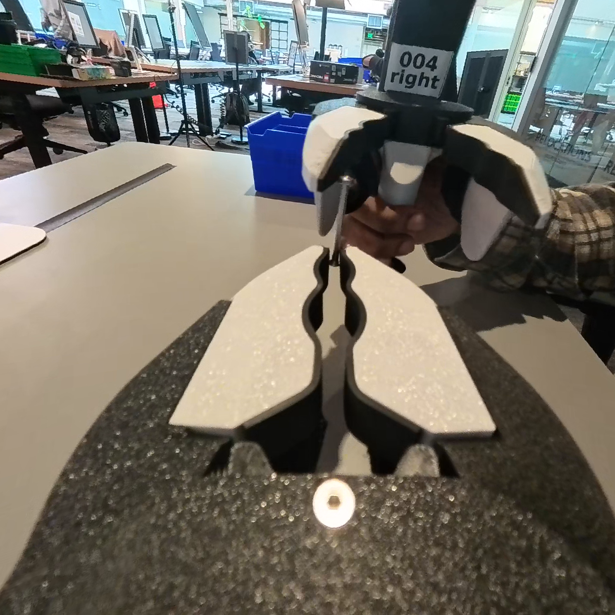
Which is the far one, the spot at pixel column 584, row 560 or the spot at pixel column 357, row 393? spot at pixel column 357, row 393
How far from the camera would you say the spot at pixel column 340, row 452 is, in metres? 0.209
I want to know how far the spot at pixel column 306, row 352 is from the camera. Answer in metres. 0.081
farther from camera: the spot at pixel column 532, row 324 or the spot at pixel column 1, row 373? spot at pixel column 532, row 324
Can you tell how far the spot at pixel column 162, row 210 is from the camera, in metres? 0.476
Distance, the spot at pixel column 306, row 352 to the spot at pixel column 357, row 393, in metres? 0.016
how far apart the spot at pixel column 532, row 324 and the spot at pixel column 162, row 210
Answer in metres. 0.479
